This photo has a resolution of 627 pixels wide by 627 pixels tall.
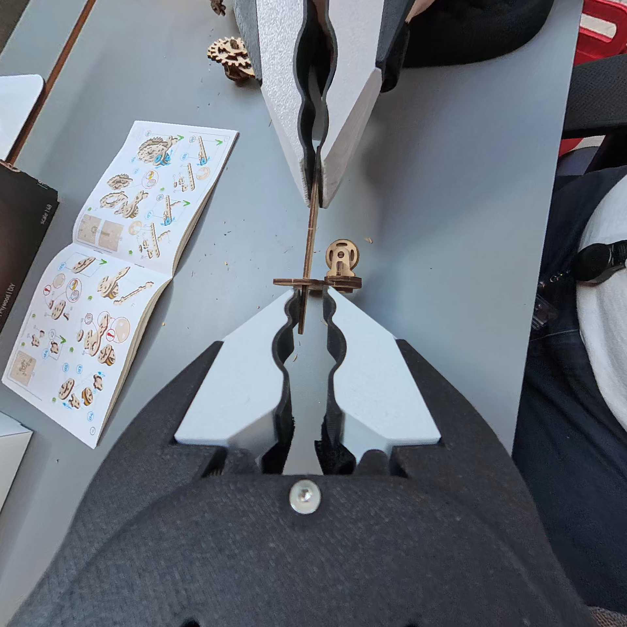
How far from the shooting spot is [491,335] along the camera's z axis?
0.160 metres

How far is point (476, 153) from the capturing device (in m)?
0.188

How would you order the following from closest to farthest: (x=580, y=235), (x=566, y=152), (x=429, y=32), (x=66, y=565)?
1. (x=66, y=565)
2. (x=429, y=32)
3. (x=580, y=235)
4. (x=566, y=152)

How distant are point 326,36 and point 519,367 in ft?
0.713

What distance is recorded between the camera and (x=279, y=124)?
13.9cm

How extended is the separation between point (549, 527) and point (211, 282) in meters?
0.344

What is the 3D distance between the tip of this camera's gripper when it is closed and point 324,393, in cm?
7.4

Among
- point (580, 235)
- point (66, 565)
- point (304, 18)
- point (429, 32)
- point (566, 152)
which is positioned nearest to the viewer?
point (66, 565)

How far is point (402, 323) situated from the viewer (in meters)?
0.175

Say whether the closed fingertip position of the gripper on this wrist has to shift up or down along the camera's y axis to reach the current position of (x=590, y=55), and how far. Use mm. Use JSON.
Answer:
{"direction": "up", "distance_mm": 647}

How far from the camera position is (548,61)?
0.188m

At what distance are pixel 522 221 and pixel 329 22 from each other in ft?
0.510

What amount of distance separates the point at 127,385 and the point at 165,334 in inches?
2.05

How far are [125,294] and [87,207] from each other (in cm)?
12.5

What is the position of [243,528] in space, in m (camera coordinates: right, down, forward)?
(-0.012, 0.038, 0.046)

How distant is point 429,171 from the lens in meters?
0.194

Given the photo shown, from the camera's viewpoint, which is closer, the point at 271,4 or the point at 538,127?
the point at 271,4

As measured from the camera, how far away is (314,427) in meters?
0.175

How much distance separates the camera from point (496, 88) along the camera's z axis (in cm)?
19.4

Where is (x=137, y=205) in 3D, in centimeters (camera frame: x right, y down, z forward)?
(-17.0, -10.4, 25.5)

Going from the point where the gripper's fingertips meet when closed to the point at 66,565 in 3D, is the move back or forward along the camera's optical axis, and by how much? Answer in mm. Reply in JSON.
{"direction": "back", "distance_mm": 108}

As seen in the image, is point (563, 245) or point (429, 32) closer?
point (429, 32)

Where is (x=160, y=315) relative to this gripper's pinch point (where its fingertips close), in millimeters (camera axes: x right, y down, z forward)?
(-132, 16, 75)

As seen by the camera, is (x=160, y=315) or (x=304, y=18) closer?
(x=304, y=18)

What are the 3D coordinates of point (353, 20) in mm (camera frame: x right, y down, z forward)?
(18, -130, 116)

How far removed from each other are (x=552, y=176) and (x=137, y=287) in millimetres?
320

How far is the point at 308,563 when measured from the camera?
42mm
